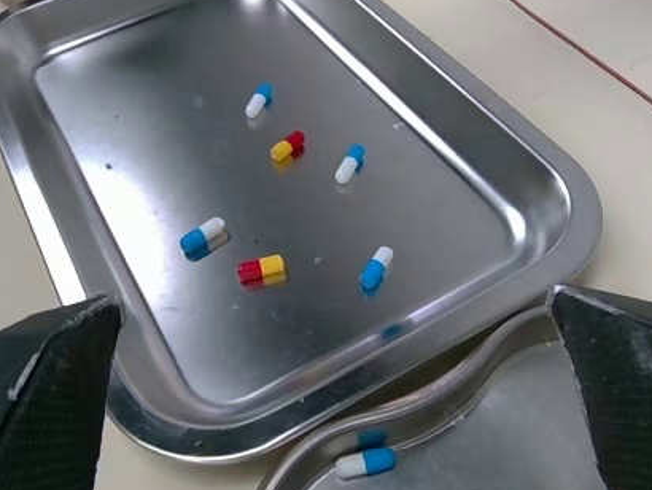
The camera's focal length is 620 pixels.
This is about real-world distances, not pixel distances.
Straight-line distance, the spot at pixel (126,29) to the spot at pixel (73,457): 13.7 inches.
The camera's distance to the spot at pixel (368,10) is greater than its distance to the spot at pixel (73,457) by 10.4 inches.
The spot at pixel (13,51) is at a depth of 13.6 inches.
Ranking the spot at pixel (436,128) and the spot at pixel (62,0) by depth, the farther comes out as the spot at pixel (62,0).
Comparing how far the spot at pixel (126,29) and the spot at pixel (447,143) are from the camera, the farther is the spot at pixel (126,29).
From the spot at pixel (62,0) to the spot at pixel (368,10) it is 7.1 inches.
The straight-line distance between the spot at pixel (13,51) and the spot at pixel (436,128) is 9.5 inches.
